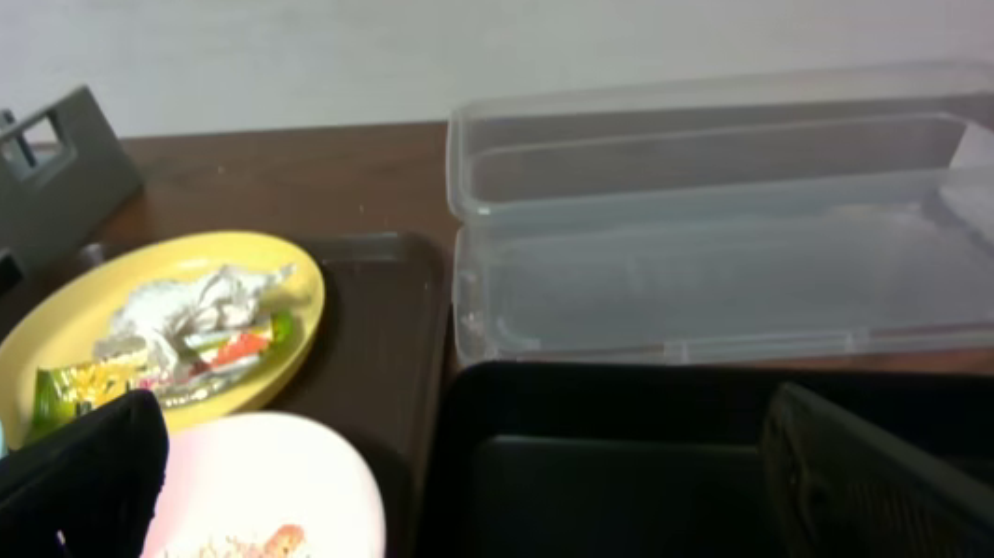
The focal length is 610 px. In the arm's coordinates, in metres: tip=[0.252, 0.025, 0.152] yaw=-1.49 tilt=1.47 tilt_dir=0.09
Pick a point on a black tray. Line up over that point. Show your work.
Black tray: at (595, 458)
Going straight down, the gripper lands: below the picture
Gap right in the picture ≈ 0.045 m
Gap up in the picture ≈ 0.116 m
Picture right, in the arm's axes = (cos(yaw), sin(yaw)) = (cos(-1.49), sin(-1.49)) = (0.081, -0.997)
Picture up, in the arm's axes = (-sin(yaw), cos(yaw)) = (0.997, 0.081)
Move = gap right × picture right + gap up × picture up = 0.045 × (0.081, -0.997) + 0.116 × (0.997, 0.081) = (0.119, -0.035) m
New position = tip + move = (0.252, 0.025) + (0.119, -0.035) = (0.371, -0.010) m
Length of the move = √(0.119² + (-0.035)²) = 0.124 m
Lined up before moving (within 0.02 m)? 0.124 ≥ 0.02, so no
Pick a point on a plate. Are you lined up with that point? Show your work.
Plate: at (49, 342)
Going straight down, the gripper lands: below the picture
Gap right in the picture ≈ -0.261 m
Gap up in the picture ≈ 0.210 m
Picture right, in the arm's axes = (cos(yaw), sin(yaw)) = (cos(-1.49), sin(-1.49)) = (0.081, -0.997)
Picture up, in the arm's axes = (-sin(yaw), cos(yaw)) = (0.997, 0.081)
Move = gap right × picture right + gap up × picture up = -0.261 × (0.081, -0.997) + 0.210 × (0.997, 0.081) = (0.188, 0.277) m
New position = tip + move = (0.252, 0.025) + (0.188, 0.277) = (0.440, 0.302) m
Length of the move = √(0.188² + 0.277²) = 0.335 m
Lined up (within 0.02 m)? 0.335 ≥ 0.02, so no
